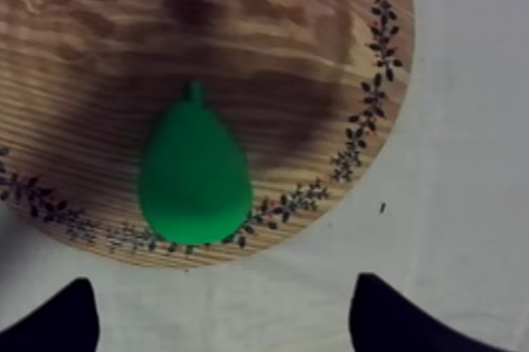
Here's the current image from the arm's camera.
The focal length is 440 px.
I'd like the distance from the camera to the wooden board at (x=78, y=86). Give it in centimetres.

Depth: 23.6 centimetres.

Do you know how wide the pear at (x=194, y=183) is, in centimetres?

Around 6.0 centimetres, I'd say.

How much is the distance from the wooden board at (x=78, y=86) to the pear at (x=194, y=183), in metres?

Approximately 0.095 metres.

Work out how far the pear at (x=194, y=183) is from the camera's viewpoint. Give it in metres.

About 0.213 metres.

